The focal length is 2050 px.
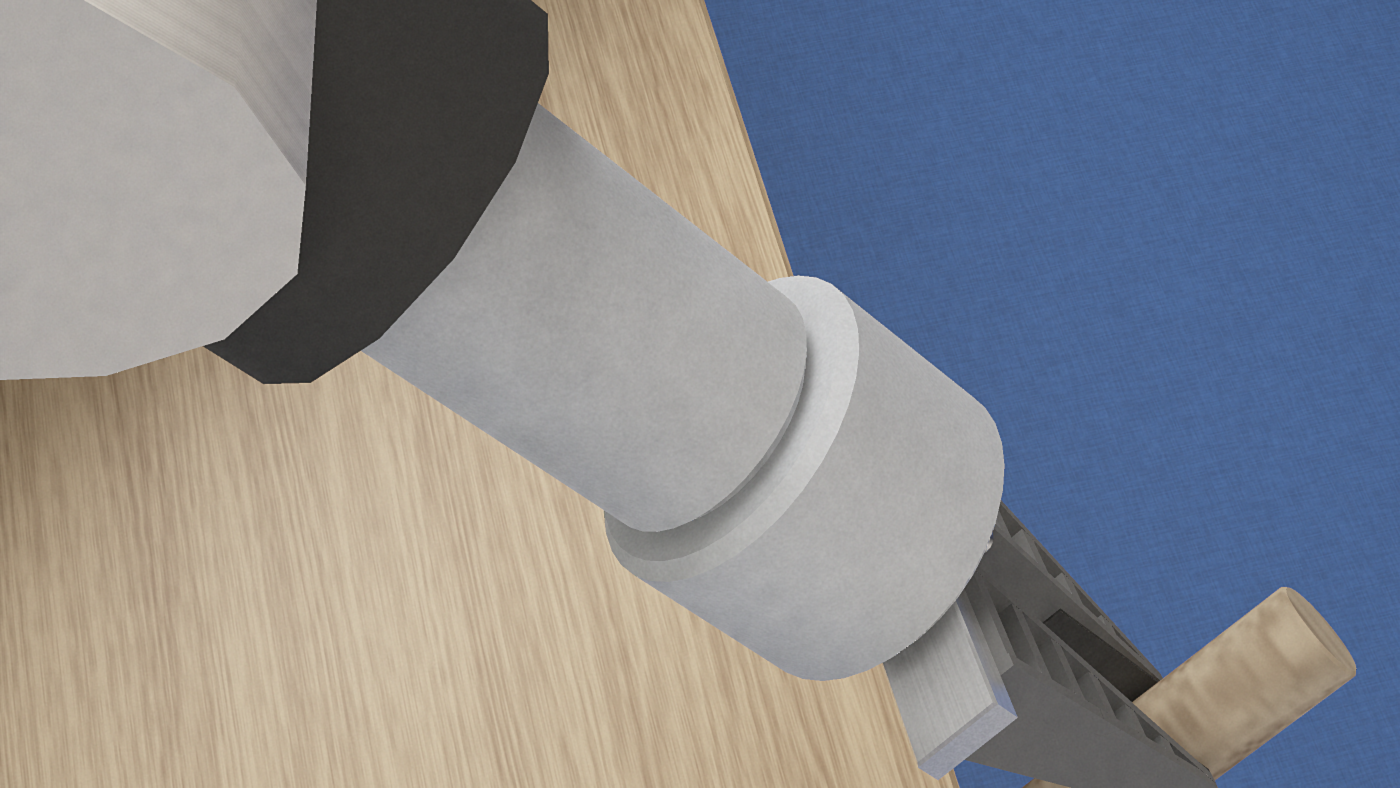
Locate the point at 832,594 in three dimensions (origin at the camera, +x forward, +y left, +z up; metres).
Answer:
(0.327, -0.021, -0.032)

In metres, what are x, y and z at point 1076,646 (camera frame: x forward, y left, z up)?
(0.401, -0.074, -0.049)

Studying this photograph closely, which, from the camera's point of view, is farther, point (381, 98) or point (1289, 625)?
point (1289, 625)

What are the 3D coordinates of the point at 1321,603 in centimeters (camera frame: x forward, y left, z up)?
(131.3, -39.8, -13.4)

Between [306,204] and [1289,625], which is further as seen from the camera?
[1289,625]

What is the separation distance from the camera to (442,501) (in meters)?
0.553

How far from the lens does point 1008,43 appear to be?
1.526 m

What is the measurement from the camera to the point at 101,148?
9.31 inches

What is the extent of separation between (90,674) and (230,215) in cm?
31.2

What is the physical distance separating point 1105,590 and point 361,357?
0.834 meters

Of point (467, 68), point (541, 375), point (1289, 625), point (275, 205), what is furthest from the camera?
point (1289, 625)

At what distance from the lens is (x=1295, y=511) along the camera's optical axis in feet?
4.410

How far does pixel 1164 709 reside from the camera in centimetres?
39.8

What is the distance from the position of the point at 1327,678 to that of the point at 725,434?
144mm

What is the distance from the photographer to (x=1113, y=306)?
141.8 cm

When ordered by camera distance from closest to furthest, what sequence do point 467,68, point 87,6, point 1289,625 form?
1. point 87,6
2. point 467,68
3. point 1289,625

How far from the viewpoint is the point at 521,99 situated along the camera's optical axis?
0.278 m

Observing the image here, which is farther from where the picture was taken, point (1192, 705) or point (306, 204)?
point (1192, 705)

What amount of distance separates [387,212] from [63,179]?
0.043 m

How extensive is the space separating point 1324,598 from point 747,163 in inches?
32.72

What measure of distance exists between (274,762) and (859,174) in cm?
100.8

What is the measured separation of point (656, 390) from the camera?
1.005 ft

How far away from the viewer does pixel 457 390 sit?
0.304 meters
